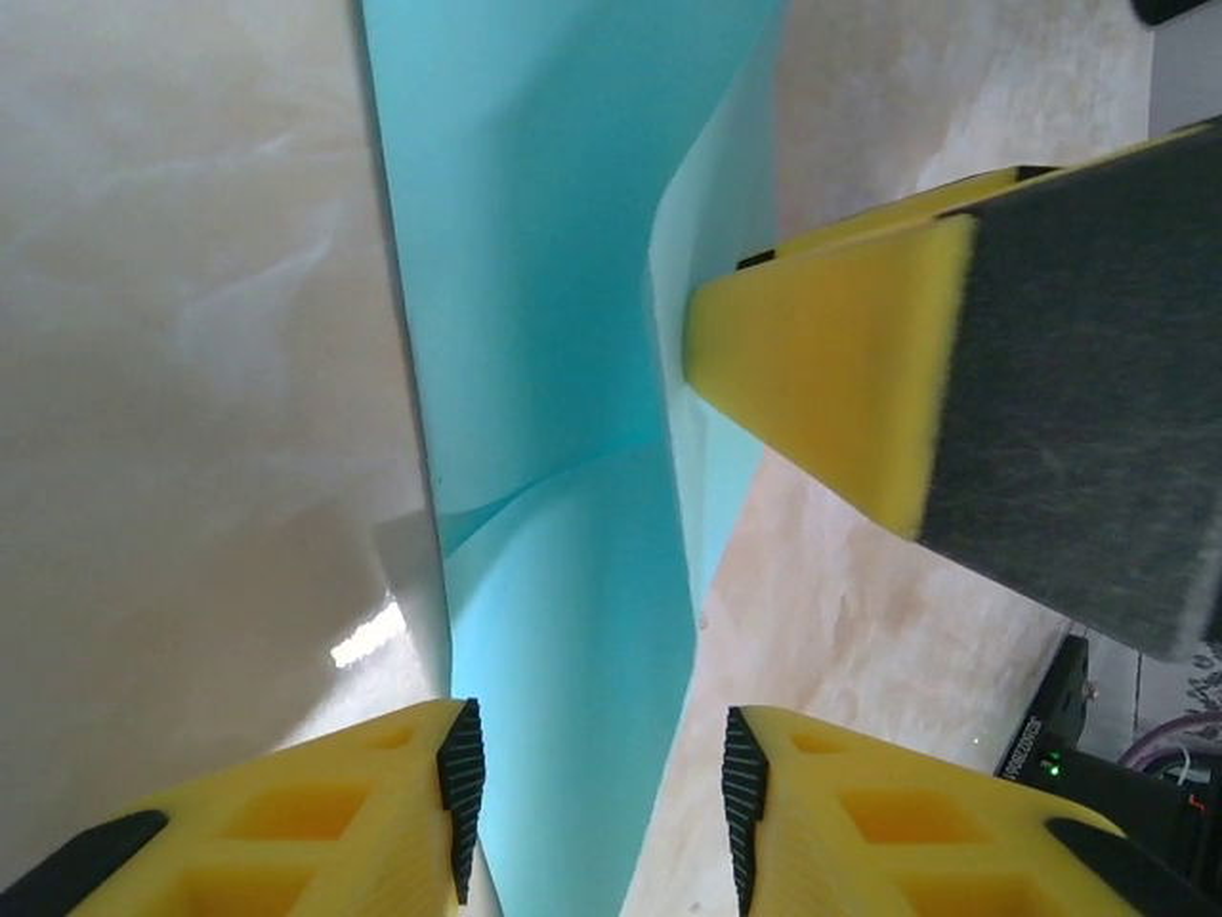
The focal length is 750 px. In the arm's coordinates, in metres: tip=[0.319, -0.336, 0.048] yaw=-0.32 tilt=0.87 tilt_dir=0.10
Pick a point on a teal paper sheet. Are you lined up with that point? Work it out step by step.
Teal paper sheet: pixel (579, 144)
Where the gripper would land if lowered straight down: (454, 669)
Error right in the picture ≈ 0.024 m
Error up in the picture ≈ 0.082 m
Picture right, in the arm's axes = (cos(yaw), sin(yaw)) = (cos(-0.32), sin(-0.32)) = (0.949, -0.315)
Picture up, in the arm's axes = (-sin(yaw), cos(yaw)) = (0.315, 0.949)
Move = error right · picture right + error up · picture up = 0.024 · (0.949, -0.315) + 0.082 · (0.315, 0.949) = (0.049, 0.070) m
Goal = tip + move = (0.319, -0.336) + (0.049, 0.070) = (0.368, -0.266) m
Length of the move = √(0.049² + 0.070²) = 0.085 m
Lined up (within 0.02 m)? 0.085 ≥ 0.02, so no
